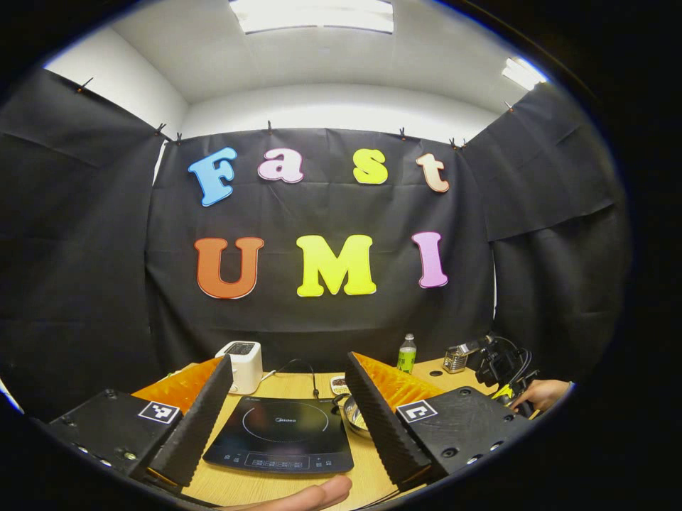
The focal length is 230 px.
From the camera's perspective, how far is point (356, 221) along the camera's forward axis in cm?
107.4

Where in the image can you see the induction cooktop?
(280, 443)

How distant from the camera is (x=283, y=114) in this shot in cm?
132.5

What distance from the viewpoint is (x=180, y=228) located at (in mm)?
857

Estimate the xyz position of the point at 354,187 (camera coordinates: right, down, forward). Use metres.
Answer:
(0.077, -0.383, 1.095)

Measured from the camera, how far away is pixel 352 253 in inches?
41.06

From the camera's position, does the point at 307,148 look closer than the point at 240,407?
No

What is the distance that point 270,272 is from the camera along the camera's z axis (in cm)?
93.7

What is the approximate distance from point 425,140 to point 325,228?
1024 mm

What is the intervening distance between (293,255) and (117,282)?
2.590ft

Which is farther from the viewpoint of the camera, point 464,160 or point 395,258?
point 464,160

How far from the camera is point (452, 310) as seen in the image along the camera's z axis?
3.490 ft

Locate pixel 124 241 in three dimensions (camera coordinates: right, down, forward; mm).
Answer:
(-889, -76, 624)

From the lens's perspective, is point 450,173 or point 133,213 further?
point 450,173

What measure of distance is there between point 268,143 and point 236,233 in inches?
23.13

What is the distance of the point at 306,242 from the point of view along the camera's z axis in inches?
39.45

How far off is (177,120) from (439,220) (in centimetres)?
218.4

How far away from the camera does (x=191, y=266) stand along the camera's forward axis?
33.28 inches
